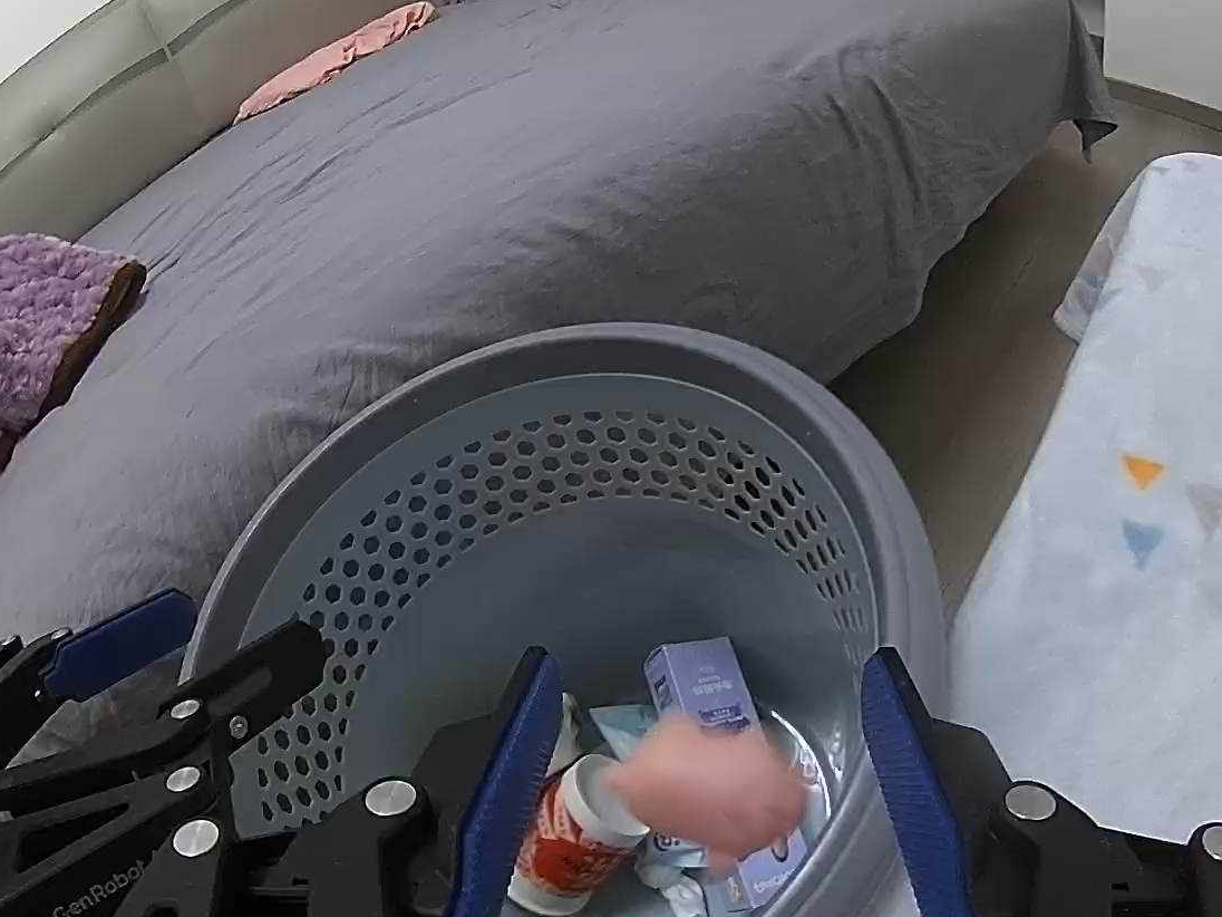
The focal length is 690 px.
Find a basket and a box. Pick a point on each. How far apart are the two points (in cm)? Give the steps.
Basket: pixel (604, 491), depth ≈ 32.3 cm
Box: pixel (697, 677), depth ≈ 36.7 cm
Difference across the image ≈ 10.9 cm
Depth difference = 36.7 - 32.3 = 4.4 cm
Straight-line distance = sqrt(difference across the image^2 + depth difference^2) = sqrt(10.9^2 + 4.4^2) = 11.8 cm
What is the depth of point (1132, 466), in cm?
20.0
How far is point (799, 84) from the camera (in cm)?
46.1
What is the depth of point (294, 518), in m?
0.253
